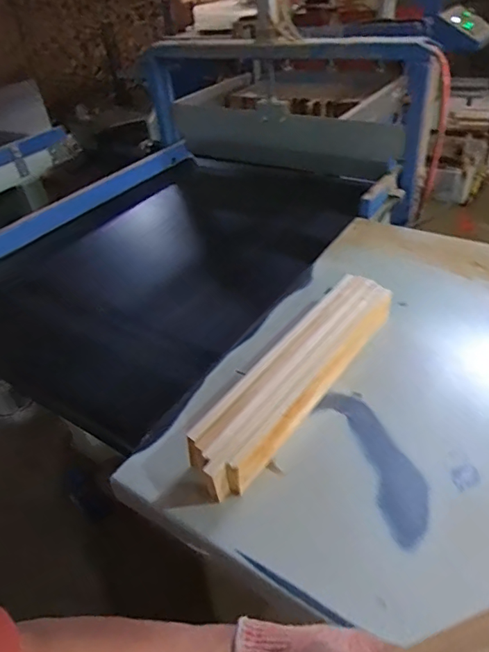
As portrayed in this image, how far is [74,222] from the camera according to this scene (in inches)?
56.70

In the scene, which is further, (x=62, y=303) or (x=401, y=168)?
(x=401, y=168)

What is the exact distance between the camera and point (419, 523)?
58.3cm

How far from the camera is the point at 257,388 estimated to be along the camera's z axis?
27.58 inches

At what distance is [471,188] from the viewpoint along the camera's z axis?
1.992 m

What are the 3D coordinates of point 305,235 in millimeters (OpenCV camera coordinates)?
(182, -266, 1351)

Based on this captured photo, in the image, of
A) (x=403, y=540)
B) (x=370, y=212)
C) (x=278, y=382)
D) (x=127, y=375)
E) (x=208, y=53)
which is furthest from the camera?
(x=208, y=53)

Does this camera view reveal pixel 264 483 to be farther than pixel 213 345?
No

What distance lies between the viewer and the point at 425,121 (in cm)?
124.2

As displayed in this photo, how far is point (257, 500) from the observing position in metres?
0.632

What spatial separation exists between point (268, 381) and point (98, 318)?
45.8cm

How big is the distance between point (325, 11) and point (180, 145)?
3.740ft

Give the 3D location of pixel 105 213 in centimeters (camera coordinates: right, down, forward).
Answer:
(-45.3, -36.7, 149.5)

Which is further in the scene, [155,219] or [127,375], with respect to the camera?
[155,219]

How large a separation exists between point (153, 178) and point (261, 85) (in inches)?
40.08

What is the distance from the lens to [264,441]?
63.0 cm

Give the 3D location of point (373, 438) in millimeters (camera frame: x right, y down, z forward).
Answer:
(194, 169, 688)

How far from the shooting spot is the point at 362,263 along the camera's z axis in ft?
3.426

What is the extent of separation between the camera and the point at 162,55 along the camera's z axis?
1.798m

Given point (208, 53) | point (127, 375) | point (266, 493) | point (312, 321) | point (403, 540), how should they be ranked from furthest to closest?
1. point (208, 53)
2. point (127, 375)
3. point (312, 321)
4. point (266, 493)
5. point (403, 540)

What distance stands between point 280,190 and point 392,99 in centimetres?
92.7

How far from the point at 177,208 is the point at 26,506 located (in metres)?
1.143

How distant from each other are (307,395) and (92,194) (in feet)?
3.775
